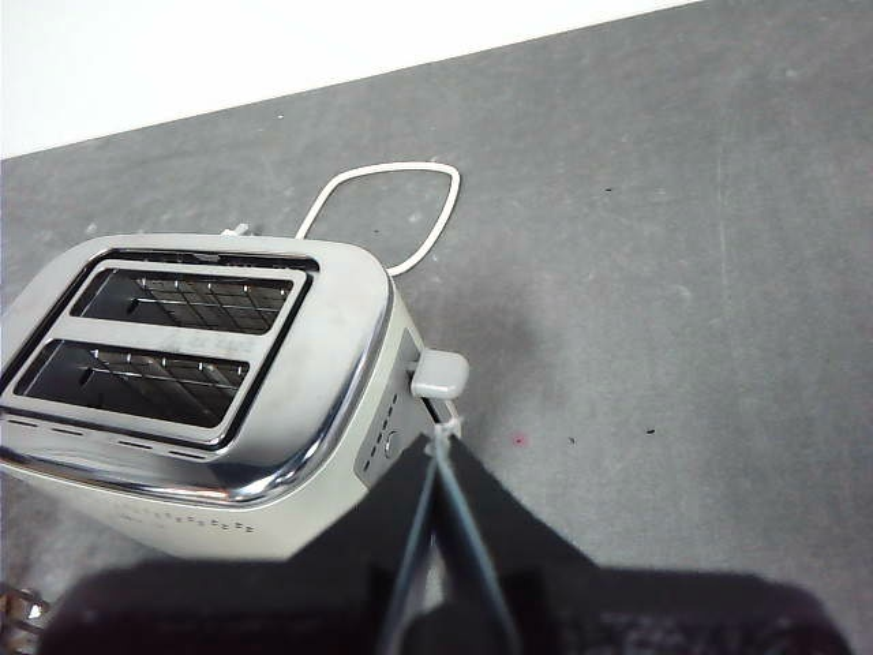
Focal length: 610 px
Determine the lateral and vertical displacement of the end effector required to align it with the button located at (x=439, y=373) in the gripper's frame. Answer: To line the gripper up with the button located at (x=439, y=373) in its own frame, it should move 0.3 cm to the left and 6.8 cm down.
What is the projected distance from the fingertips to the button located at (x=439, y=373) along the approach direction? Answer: The axial distance from the jaws to the button located at (x=439, y=373) is 17.8 cm.
